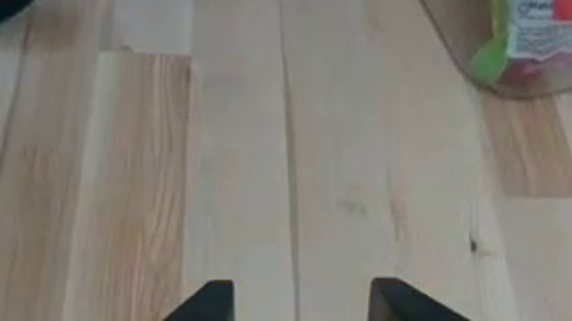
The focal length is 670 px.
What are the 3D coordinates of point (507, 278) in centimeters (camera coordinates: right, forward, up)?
(9.1, 27.8, -4.9)

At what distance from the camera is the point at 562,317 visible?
0.890 feet

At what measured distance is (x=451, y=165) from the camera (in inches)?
12.05

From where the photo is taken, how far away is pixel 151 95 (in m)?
0.305

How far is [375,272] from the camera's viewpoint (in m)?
0.271

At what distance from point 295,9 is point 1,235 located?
0.183 meters

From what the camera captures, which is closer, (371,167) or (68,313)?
(68,313)

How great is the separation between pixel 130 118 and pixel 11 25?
0.081 m

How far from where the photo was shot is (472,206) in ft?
0.969

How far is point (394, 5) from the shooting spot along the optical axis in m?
0.359

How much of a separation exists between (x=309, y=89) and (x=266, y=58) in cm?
2.7

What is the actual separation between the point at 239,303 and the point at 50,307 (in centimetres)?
7.2

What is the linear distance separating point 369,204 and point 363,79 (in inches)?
2.75

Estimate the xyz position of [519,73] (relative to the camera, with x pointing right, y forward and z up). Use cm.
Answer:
(11.0, 32.3, 4.1)

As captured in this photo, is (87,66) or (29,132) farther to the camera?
(87,66)

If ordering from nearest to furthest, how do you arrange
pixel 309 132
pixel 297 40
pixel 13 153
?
pixel 13 153, pixel 309 132, pixel 297 40

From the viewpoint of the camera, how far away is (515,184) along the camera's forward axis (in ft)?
1.001

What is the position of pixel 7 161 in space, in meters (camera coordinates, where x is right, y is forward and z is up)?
(-0.118, 0.276, 0.000)

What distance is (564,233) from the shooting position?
0.294 m

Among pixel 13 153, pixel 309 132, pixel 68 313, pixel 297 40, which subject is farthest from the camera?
pixel 297 40

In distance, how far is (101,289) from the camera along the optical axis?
0.824 feet

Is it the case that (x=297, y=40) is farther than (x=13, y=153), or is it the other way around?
(x=297, y=40)
